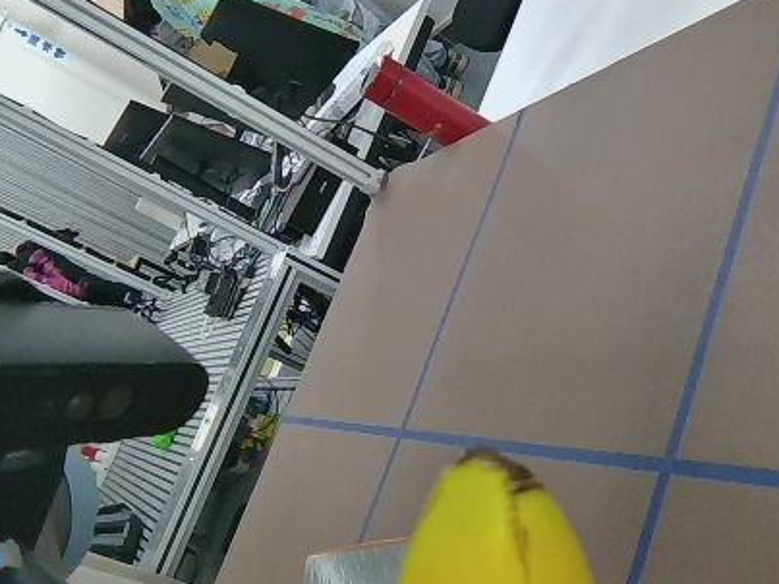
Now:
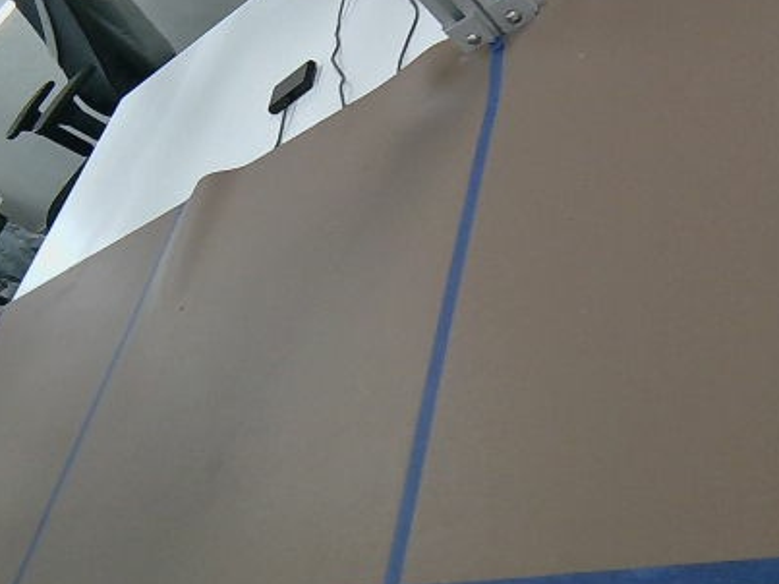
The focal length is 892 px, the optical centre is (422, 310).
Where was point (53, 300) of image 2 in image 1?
[599, 100]
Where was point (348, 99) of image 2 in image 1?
out of view
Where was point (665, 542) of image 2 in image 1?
out of view
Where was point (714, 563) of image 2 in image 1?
out of view
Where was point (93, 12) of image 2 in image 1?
out of view
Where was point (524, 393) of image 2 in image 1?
out of view
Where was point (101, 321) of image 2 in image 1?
[708, 122]
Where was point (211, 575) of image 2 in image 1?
out of view
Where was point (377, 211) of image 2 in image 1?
out of view
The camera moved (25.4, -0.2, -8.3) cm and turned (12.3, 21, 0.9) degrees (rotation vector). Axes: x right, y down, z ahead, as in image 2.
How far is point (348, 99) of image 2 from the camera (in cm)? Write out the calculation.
Same point in image 1: out of view, so can't triangulate
Depth ≈ 100.6 cm
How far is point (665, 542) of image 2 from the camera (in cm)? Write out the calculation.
Same point in image 1: out of view, so can't triangulate
Depth ≈ 31.6 cm
